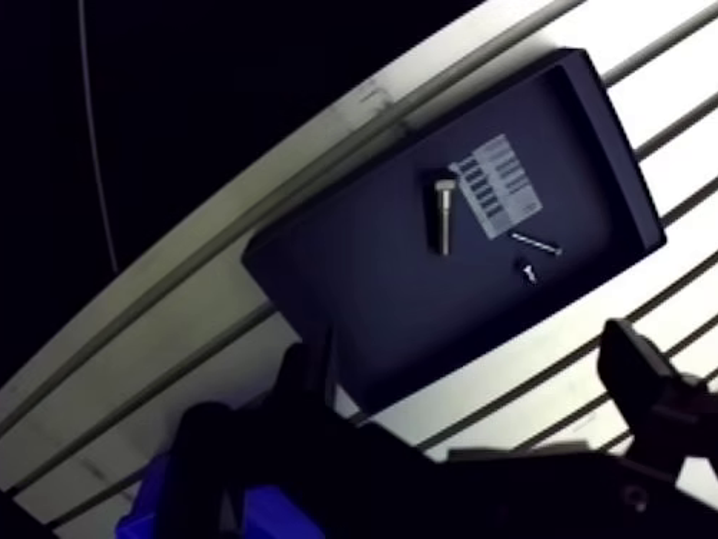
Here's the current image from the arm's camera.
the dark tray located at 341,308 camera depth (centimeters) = 32.5
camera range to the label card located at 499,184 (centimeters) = 29.5
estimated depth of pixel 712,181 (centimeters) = 30.6
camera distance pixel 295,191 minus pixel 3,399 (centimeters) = -5.3
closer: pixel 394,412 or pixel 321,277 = pixel 321,277
